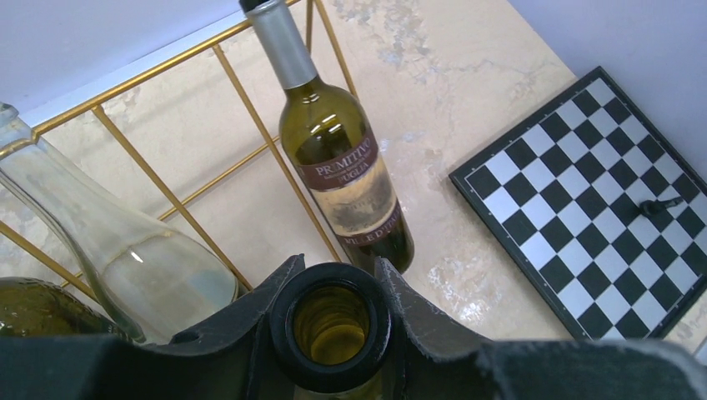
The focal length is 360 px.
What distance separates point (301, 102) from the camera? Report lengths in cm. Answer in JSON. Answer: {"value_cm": 26.3}
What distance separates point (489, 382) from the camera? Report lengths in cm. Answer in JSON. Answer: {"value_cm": 3.4}
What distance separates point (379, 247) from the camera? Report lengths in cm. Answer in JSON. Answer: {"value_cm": 34.1}
